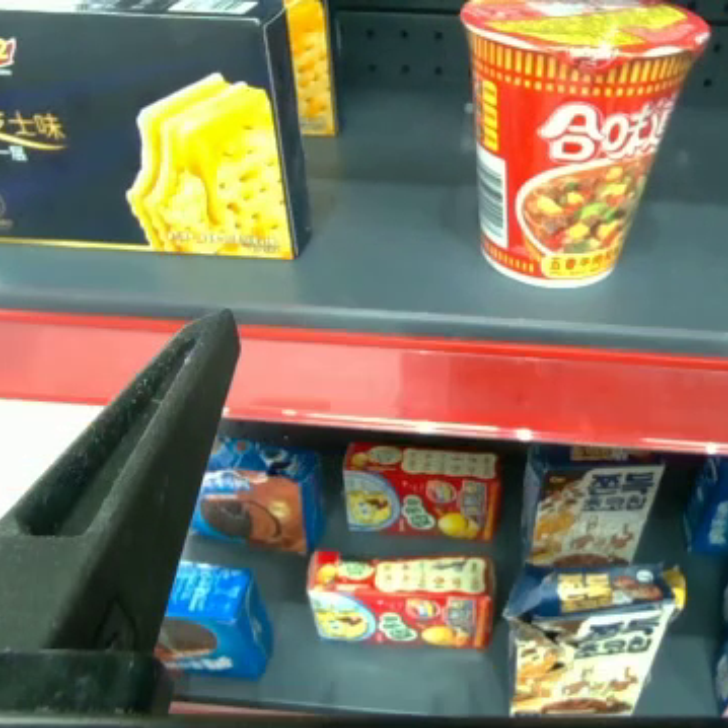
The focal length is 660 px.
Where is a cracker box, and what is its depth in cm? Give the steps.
Pixel: (400, 601)
Opposite edges: (310, 596), (492, 603)
Span in the image = √((492 − 310)² + (603 − 596)²) = 182 px
Real span ≈ 14.9 cm
Depth = focal length × real span ÷ span in the image = 660 × 14.9 ÷ 182 = 54.0 cm
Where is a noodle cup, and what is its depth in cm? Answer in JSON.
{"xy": [580, 63], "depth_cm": 21.9}
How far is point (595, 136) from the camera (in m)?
0.240
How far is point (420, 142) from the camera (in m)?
0.404
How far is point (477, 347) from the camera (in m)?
0.264
